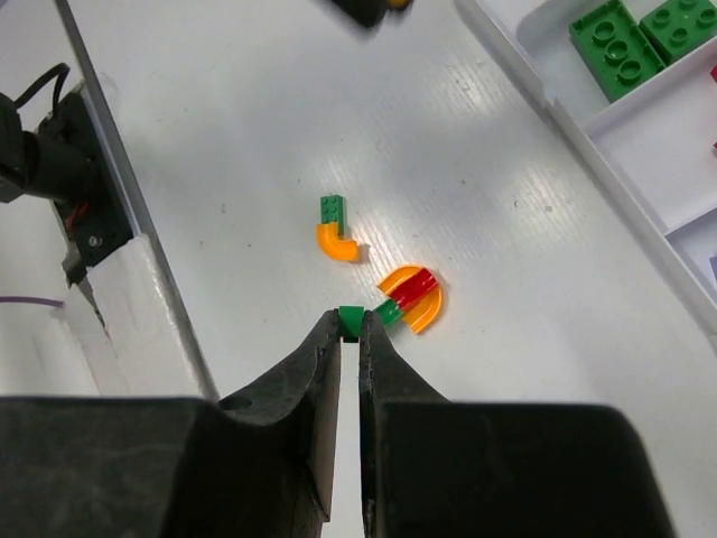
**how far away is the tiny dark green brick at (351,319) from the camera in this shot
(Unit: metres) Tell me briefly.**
The tiny dark green brick at (351,319) appears at a camera distance of 0.141 m.

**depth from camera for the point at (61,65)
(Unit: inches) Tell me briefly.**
From where the picture was taken, the point at (61,65) is about 19.0 in away.

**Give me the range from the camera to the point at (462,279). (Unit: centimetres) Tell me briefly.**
From where the picture was taken, the point at (462,279) is about 32.3 cm away.

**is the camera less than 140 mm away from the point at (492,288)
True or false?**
false

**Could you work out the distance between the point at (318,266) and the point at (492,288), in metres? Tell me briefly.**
The real-world distance between the point at (318,266) and the point at (492,288) is approximately 0.142 m.

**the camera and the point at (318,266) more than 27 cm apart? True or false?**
true

